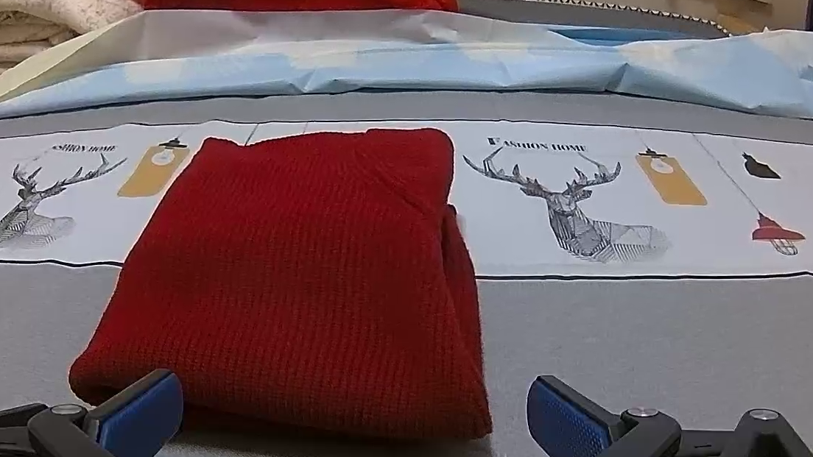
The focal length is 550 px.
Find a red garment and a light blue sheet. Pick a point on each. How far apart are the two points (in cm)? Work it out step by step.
Red garment: at (301, 277), depth ~ 34.2 cm
Light blue sheet: at (182, 54), depth ~ 92.8 cm
Gap in the image plane ~ 46.6 cm
Depth gap = 92.8 - 34.2 = 58.6 cm
Total distance = sqrt(gap in the image plane**2 + depth gap**2) = sqrt(46.6**2 + 58.6**2) = 74.9 cm
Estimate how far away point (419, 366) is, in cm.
29.9
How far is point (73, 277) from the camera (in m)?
0.48
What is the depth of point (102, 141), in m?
0.72
